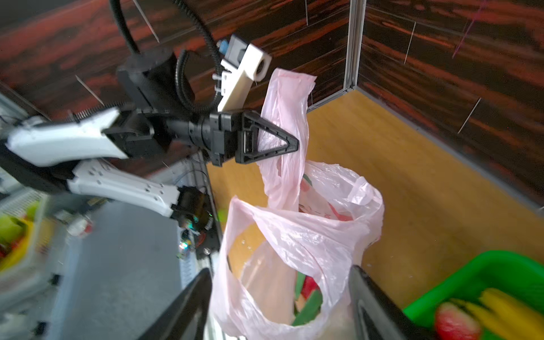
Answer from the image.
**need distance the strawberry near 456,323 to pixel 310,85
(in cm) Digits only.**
44.3

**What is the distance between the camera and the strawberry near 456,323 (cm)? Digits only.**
32.4

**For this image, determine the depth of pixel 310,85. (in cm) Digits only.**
23.2

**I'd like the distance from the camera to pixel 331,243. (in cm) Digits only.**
17.4

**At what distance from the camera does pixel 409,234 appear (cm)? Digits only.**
46.5

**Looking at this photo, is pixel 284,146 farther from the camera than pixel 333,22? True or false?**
false

